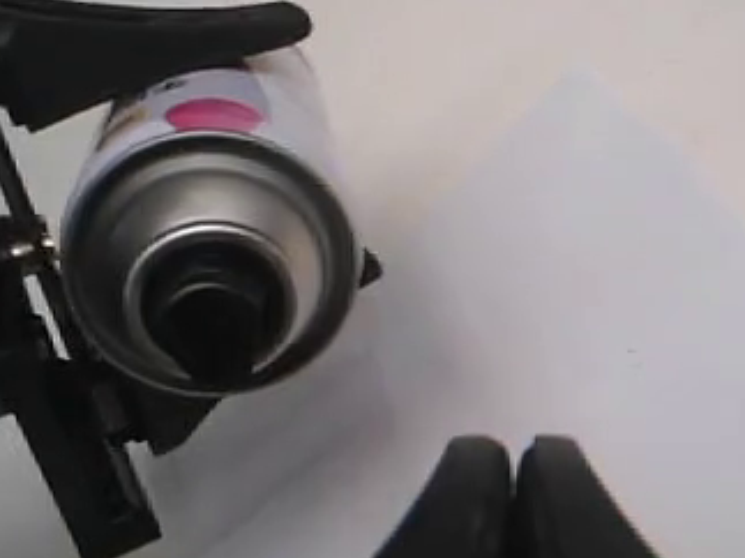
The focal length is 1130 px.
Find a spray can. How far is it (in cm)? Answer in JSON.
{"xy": [213, 250], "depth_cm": 24.1}
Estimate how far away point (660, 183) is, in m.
0.359
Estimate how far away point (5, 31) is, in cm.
26.1
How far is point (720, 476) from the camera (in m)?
0.292
